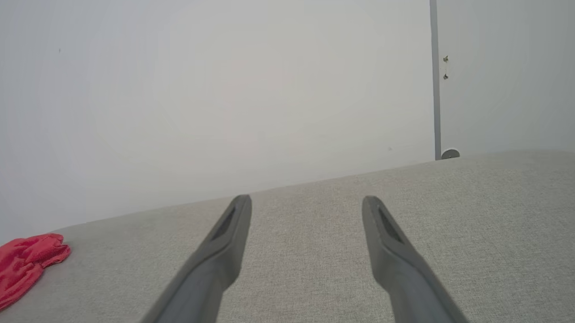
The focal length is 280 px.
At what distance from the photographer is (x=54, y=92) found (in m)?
0.663

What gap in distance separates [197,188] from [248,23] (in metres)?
0.404

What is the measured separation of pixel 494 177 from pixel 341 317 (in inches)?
11.13

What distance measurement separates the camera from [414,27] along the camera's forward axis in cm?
52.1

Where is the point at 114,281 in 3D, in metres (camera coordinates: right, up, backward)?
(-0.215, -0.149, -0.346)

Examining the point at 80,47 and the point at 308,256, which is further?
the point at 80,47

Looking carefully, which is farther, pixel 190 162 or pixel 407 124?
pixel 190 162

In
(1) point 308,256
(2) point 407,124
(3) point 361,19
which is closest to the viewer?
(1) point 308,256

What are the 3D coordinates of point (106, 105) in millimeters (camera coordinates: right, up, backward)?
(-410, 128, -659)

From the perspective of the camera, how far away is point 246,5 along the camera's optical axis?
546 millimetres

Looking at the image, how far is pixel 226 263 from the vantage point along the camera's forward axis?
81 mm

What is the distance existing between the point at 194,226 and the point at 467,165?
41.5cm

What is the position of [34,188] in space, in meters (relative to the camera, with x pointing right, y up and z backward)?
(-0.708, -0.076, -0.797)

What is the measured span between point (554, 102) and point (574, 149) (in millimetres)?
145

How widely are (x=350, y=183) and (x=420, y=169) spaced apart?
0.360 feet

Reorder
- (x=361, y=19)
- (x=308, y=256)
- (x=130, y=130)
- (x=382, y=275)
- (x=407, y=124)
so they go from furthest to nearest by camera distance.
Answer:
1. (x=130, y=130)
2. (x=407, y=124)
3. (x=361, y=19)
4. (x=308, y=256)
5. (x=382, y=275)

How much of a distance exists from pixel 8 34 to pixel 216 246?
2.792ft

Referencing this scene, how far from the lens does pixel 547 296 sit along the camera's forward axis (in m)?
0.189

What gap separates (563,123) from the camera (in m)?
0.598

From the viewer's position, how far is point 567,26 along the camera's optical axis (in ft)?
1.719

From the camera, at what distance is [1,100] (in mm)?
692

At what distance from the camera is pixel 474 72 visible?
59.1cm

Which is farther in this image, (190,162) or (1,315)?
(190,162)
